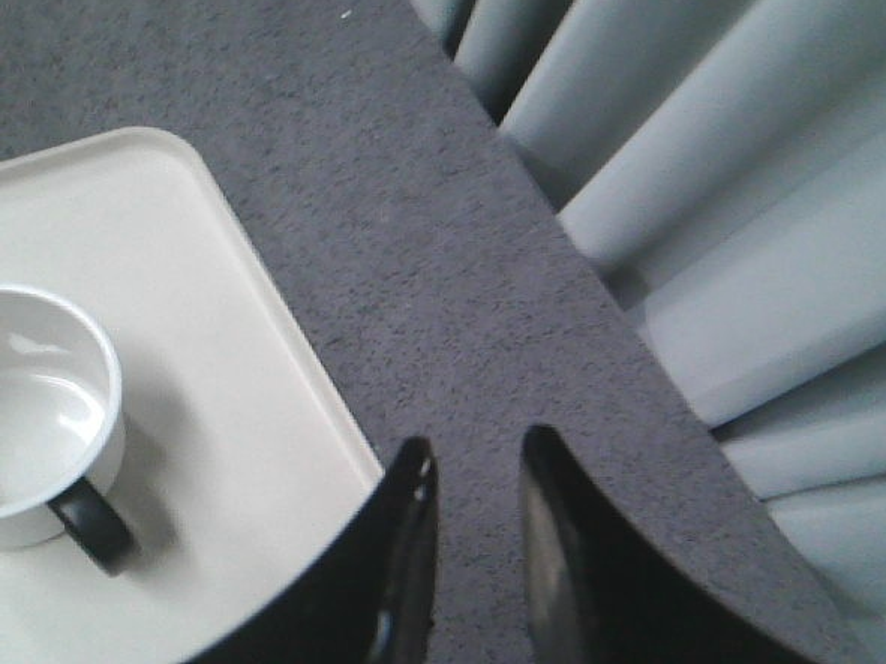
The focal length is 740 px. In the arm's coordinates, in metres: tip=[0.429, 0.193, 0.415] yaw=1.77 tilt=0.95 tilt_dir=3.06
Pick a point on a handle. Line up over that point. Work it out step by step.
Handle: at (81, 507)
Spot straight below the gripper: (281, 655)
Gap right in the image ≈ -0.088 m
Gap up in the image ≈ 0.044 m
Image right, in the arm's axes = (cos(yaw), sin(yaw)) = (cos(1.77), sin(1.77)) = (-0.198, 0.980)
Image up, in the arm's axes = (-sin(yaw), cos(yaw)) = (-0.980, -0.198)
Move = gap right × image right + gap up × image up = -0.088 × (-0.198, 0.980) + 0.044 × (-0.980, -0.198) = (-0.026, -0.095) m
New position = tip + move = (0.429, 0.193) + (-0.026, -0.095) = (0.403, 0.098) m
Length of the move = √((-0.026)² + (-0.095)²) = 0.098 m
Lined up to begin with (within 0.02 m)? 0.098 ≥ 0.02, so no
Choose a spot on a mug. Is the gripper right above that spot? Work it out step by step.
Mug: at (62, 420)
Spot straight below the gripper: (281, 655)
Gap right in the image ≈ -0.115 m
Gap up in the image ≈ 0.100 m
Image right, in the arm's axes = (cos(yaw), sin(yaw)) = (cos(1.77), sin(1.77)) = (-0.198, 0.980)
Image up, in the arm's axes = (-sin(yaw), cos(yaw)) = (-0.980, -0.198)
Move = gap right × image right + gap up × image up = -0.115 × (-0.198, 0.980) + 0.100 × (-0.980, -0.198) = (-0.075, -0.133) m
New position = tip + move = (0.429, 0.193) + (-0.075, -0.133) = (0.354, 0.060) m
Length of the move = √((-0.075)² + (-0.133)²) = 0.153 m
Lined up (within 0.02 m)? 0.153 ≥ 0.02, so no
